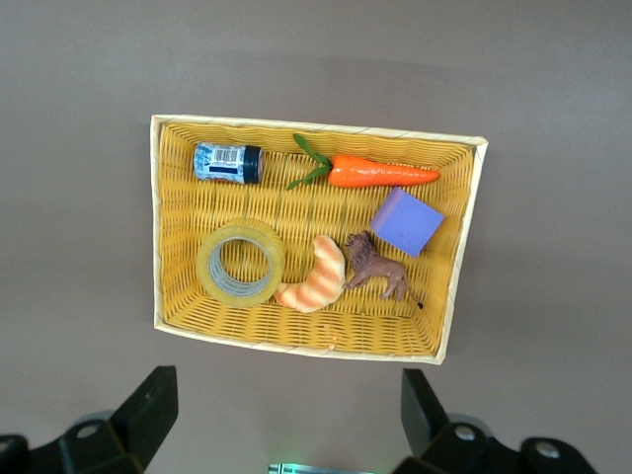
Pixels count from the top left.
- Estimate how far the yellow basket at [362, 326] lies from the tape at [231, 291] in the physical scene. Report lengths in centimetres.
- 19 cm
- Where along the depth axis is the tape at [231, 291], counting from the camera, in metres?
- 0.51 m
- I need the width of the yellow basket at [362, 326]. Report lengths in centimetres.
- 38 cm
